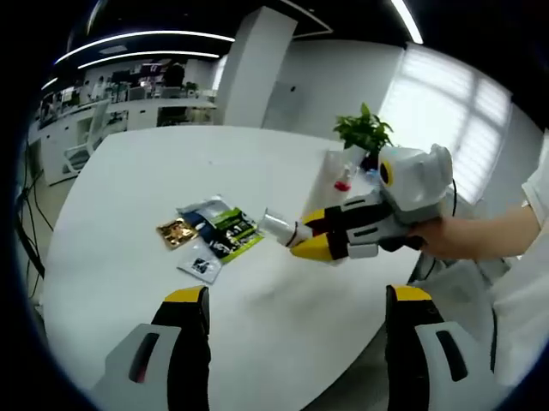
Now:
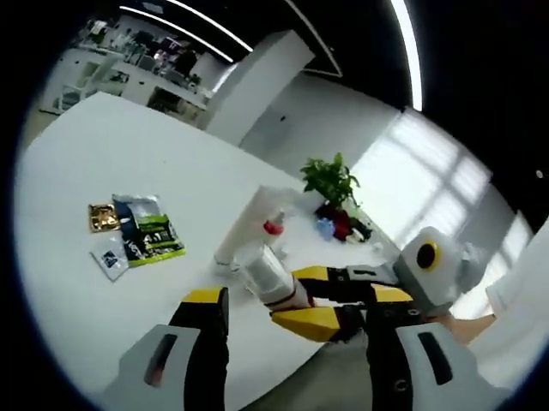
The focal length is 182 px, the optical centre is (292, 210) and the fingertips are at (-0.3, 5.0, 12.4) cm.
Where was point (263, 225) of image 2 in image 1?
[334, 185]
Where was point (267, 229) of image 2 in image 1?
[338, 188]
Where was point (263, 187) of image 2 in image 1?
[329, 152]
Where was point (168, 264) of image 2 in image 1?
[256, 249]
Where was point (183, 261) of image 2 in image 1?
[267, 242]
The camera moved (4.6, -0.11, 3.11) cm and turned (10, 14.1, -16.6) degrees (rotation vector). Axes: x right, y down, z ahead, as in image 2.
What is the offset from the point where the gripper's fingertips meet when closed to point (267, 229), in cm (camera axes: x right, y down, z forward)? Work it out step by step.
Same point in image 1: (338, 188)
Lens distortion: too large to triangulate
Estimated depth ≈ 29.7 cm
Right of the camera = (x - centre x) · depth / focal length = (267 - 292) · 29.7 / 182 = -4.1 cm
Down from the camera = (y - centre y) · depth / focal length = (229 - 210) · 29.7 / 182 = 3.1 cm
From the fingertips = (right, down, depth) - fingertips = (-4.1, 3.1, 29.7) - (-0.3, 5.0, 12.4) = (-3.8, -1.9, 17.3) cm
Is that point where the fingertips would close? no
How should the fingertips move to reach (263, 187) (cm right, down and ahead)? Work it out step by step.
Same point in image 1: (329, 152)
Lens distortion: too large to triangulate
Estimated depth ≈ 23.3 cm
Right of the camera = (x - centre x) · depth / focal length = (263 - 292) · 23.3 / 182 = -3.7 cm
Down from the camera = (y - centre y) · depth / focal length = (187 - 210) · 23.3 / 182 = -2.9 cm
From the fingertips = (right, down, depth) - fingertips = (-3.7, -2.9, 23.3) - (-0.3, 5.0, 12.4) = (-3.4, -7.9, 10.9) cm
Is that point where the fingertips would close? no
